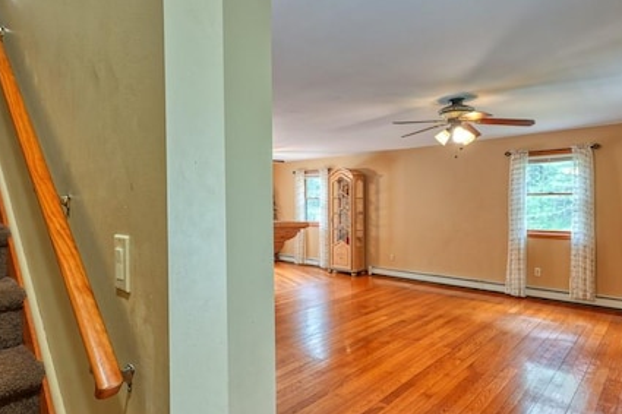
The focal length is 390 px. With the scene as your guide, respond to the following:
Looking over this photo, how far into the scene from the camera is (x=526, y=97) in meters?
3.37

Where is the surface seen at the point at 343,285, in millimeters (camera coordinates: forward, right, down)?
(6277, 557, 1326)

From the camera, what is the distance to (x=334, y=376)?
2927 millimetres

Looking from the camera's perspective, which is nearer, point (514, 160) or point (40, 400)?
point (40, 400)

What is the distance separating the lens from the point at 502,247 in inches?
212

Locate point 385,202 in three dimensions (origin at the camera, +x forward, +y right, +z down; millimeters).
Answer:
(7042, 1409, -62)

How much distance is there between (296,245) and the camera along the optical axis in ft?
28.2

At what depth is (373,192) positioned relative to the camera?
23.6 feet

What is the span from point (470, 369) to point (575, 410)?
79 centimetres

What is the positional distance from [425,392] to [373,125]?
3183mm

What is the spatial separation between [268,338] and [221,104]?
53cm

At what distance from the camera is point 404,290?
19.0ft

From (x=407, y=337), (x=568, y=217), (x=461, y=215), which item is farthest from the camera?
(x=461, y=215)

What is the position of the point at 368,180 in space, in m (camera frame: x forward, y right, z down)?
(7.28, 1.11, -0.48)

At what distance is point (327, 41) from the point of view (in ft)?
7.88

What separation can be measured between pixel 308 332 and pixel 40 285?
9.60 feet

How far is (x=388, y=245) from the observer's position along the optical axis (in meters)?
6.95

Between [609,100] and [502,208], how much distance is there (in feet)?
7.36

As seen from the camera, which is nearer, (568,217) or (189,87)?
(189,87)

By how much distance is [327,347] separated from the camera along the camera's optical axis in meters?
3.56

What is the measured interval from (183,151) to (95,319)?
420 mm

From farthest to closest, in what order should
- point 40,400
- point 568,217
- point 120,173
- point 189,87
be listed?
point 568,217 → point 40,400 → point 120,173 → point 189,87
